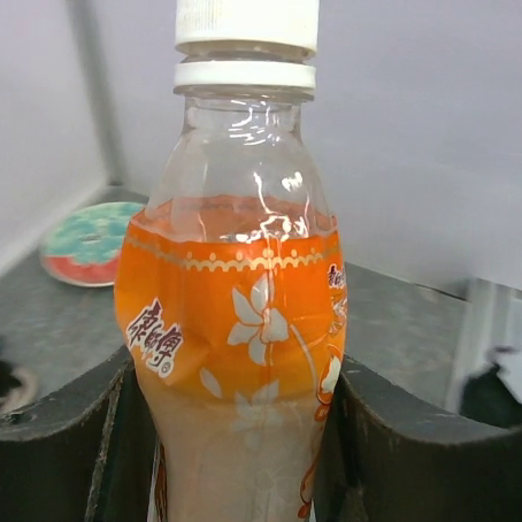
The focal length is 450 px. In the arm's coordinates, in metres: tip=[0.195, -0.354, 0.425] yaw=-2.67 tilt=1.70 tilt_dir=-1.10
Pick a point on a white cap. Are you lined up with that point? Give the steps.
White cap: pixel (282, 22)
Where the gripper would land, going straight down: (234, 333)
Offset right in the image ≈ 0.011 m
Offset up in the image ≈ -0.001 m
Image right, in the arm's axes = (cos(yaw), sin(yaw)) = (cos(-2.67), sin(-2.67)) = (-0.891, -0.454)
Image up, in the arm's axes = (-sin(yaw), cos(yaw)) = (0.454, -0.891)
Move = offset right × image right + offset up × image up = 0.011 × (-0.891, -0.454) + (-0.001) × (0.454, -0.891) = (-0.010, -0.004) m
Goal = tip + move = (0.195, -0.354) + (-0.010, -0.004) = (0.185, -0.358) m
Distance to move = √((-0.010)² + (-0.004)²) = 0.011 m
Lined up (within 0.02 m)? 0.011 < 0.02, so yes
